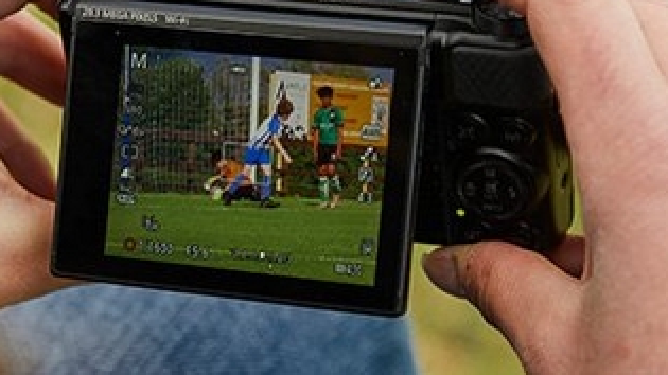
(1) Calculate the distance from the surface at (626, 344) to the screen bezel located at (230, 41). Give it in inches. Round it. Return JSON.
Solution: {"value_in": 4}
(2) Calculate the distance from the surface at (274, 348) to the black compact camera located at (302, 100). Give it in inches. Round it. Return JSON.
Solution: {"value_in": 5}
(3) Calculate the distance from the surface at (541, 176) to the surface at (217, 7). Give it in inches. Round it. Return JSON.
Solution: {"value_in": 3}
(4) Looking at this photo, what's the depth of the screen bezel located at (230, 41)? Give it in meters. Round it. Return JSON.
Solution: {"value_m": 0.52}
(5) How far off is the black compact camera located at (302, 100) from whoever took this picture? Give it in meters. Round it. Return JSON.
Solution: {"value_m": 0.53}
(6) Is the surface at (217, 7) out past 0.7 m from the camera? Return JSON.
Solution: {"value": false}
